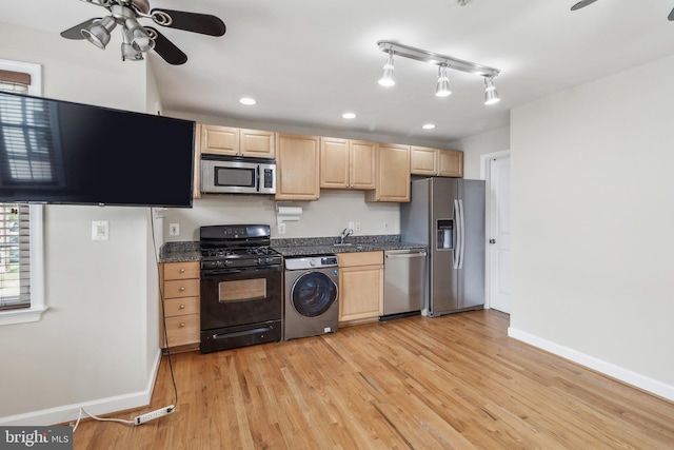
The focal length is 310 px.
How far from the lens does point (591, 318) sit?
2701mm

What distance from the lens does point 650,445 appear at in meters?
1.79

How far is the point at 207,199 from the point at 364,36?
8.24 ft

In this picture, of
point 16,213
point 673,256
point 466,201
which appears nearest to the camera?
point 16,213

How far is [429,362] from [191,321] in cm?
224

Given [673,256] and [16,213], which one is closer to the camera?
[16,213]

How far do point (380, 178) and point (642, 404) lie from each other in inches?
123

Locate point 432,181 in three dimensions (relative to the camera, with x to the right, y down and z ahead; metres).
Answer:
(1.22, -0.55, 3.97)

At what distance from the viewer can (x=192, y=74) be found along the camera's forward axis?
2574mm

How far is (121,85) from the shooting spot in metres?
2.06

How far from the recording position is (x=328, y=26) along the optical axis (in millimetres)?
1907

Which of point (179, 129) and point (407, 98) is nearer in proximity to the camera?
point (179, 129)

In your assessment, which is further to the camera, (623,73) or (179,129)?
(623,73)

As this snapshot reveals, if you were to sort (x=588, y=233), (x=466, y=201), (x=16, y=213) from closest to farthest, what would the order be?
1. (x=16, y=213)
2. (x=588, y=233)
3. (x=466, y=201)

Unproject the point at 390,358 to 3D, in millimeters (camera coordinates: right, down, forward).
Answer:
(490, 1233, 2855)

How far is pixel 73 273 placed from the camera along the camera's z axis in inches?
78.1

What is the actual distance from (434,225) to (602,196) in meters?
1.73

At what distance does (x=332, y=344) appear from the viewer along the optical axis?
3.21 m

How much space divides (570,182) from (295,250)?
2814 millimetres

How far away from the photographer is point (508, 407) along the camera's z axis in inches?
83.9

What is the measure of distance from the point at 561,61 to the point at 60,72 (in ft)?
11.3

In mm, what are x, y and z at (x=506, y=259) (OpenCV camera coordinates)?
(2255, 464, 4133)

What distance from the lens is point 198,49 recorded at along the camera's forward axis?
2182mm
